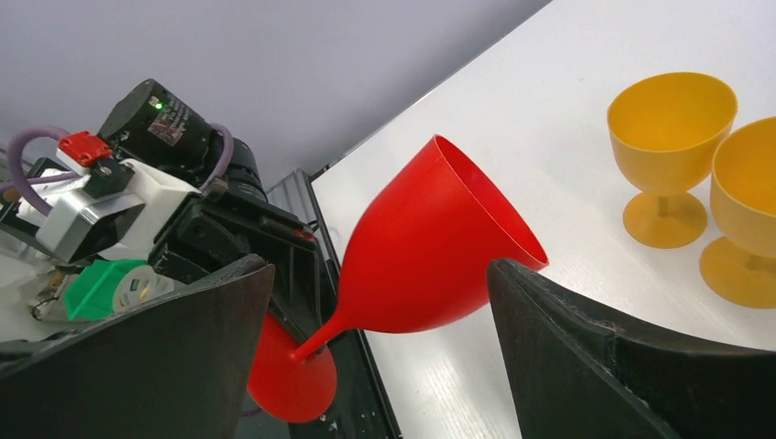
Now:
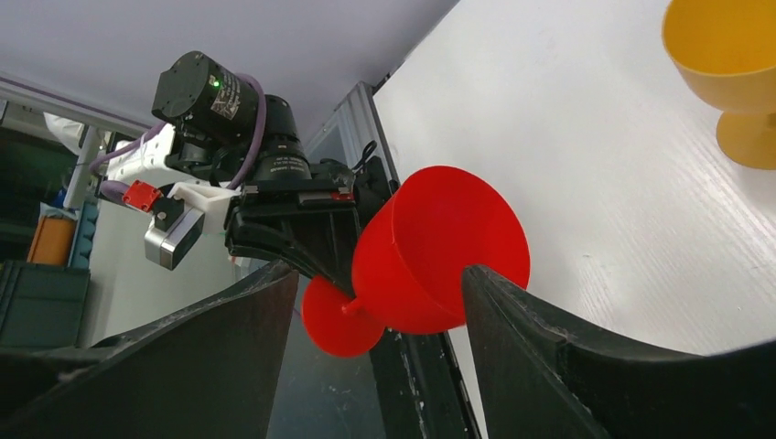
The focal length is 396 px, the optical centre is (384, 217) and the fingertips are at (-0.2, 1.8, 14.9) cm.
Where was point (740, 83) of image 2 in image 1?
[668, 160]
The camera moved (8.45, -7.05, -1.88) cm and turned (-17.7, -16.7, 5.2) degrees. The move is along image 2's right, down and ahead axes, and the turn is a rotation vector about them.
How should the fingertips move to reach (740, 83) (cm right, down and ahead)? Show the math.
Same point in image 1: (668, 160)
Lens distortion: small
With the camera's turn undone = (668, 160) rotated by (17.7, 16.7, -5.2) degrees = (946, -72)
Disparity in x = 946 − 740 = 206 px
Pixels from centre = 946 − 384 = 562 px
Depth = (focal length × move right − pixels from centre × move ahead) / disparity = (396 × 8.45 − 562 × (-1.88)) / 206 = (3346.2 − (-1056.56)) / 206 = 4402.76 / 206 = 21.4 cm
Right of the camera ≈ 19.5 cm
Down from the camera ≈ -7.3 cm
Offset = (right, down, depth) − fingertips = (19.5, -7.3, 21.4) − (-0.2, 1.8, 14.9) = (19.7, -9.1, 6.5) cm
Between the fingers? no
